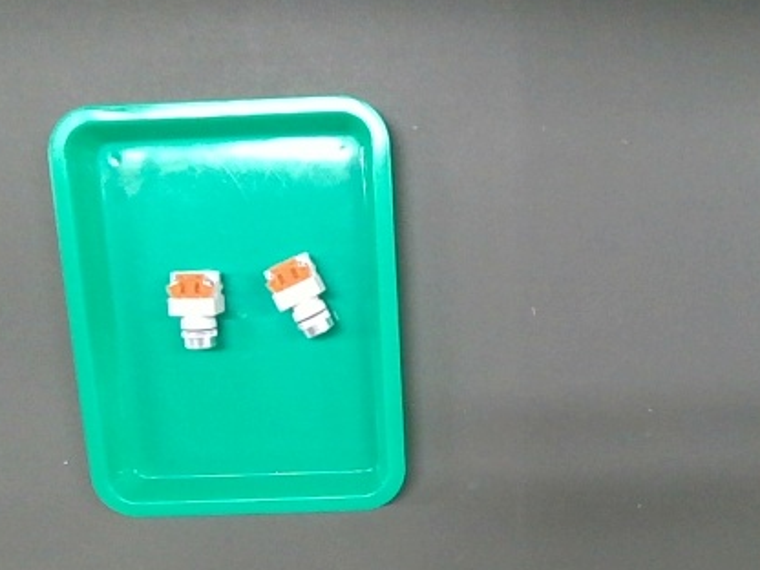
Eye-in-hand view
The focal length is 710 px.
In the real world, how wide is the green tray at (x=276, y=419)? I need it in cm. about 26.4cm
